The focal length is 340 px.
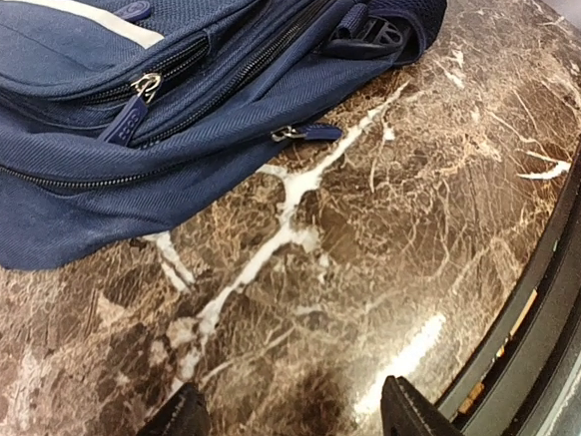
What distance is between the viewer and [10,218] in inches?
4.63

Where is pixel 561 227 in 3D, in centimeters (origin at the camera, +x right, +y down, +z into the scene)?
(15.9, 0.6, 15.7)

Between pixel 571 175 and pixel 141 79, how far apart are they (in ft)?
0.825

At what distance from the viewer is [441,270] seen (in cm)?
14.5

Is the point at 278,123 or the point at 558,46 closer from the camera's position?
the point at 278,123

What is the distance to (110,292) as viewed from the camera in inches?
5.24

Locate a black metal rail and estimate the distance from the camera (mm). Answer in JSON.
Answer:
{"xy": [565, 274], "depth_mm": 146}

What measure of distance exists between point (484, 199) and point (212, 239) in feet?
0.455

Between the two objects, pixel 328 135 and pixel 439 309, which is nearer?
pixel 439 309

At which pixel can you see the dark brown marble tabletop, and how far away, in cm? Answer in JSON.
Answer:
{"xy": [376, 224], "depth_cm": 15.2}

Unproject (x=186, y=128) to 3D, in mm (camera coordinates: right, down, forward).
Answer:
(-42, -36, 131)

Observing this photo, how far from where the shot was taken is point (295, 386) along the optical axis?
123 mm

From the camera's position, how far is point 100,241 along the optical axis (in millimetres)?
132

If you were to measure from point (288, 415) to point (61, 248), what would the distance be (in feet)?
0.386

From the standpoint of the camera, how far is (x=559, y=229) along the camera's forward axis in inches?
6.17

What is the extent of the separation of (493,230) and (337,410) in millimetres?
115

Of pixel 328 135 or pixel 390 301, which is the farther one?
pixel 328 135

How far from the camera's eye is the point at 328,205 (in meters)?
0.155

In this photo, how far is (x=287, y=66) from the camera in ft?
0.475
